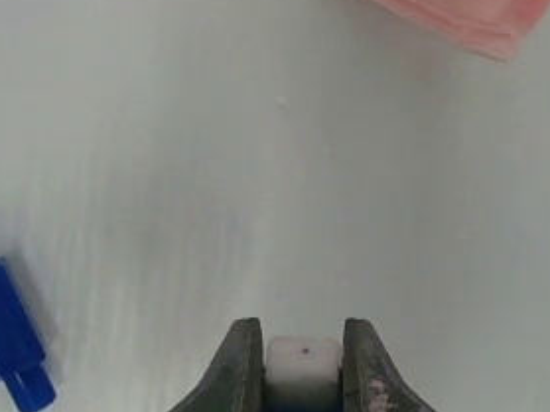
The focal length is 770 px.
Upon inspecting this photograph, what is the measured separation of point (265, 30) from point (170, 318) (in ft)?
0.237

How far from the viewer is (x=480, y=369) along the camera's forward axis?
213mm

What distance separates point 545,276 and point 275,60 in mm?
99

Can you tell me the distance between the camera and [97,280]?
0.590 ft

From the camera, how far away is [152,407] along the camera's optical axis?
187 mm

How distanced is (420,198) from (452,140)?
0.017 metres

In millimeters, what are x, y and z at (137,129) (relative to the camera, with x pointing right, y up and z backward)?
(-31, 17, -179)

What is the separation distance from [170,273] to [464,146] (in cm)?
8.4

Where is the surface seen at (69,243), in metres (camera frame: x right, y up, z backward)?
(-0.046, -0.009, -0.177)

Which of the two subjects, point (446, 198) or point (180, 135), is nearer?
point (180, 135)

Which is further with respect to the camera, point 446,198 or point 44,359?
point 446,198

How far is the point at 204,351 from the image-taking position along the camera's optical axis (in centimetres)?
18.9

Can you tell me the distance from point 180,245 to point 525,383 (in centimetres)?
10.9

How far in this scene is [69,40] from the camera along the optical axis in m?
0.172

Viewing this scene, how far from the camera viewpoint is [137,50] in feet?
0.580

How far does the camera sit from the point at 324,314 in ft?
0.647

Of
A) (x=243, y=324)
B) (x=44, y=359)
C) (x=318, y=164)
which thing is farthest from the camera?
(x=318, y=164)

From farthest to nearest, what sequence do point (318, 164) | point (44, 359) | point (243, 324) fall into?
1. point (318, 164)
2. point (44, 359)
3. point (243, 324)

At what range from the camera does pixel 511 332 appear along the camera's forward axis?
21.5cm

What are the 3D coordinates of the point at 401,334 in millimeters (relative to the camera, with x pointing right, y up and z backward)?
(34, -34, -204)

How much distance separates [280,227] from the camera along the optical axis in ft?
0.628

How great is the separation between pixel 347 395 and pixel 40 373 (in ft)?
0.307
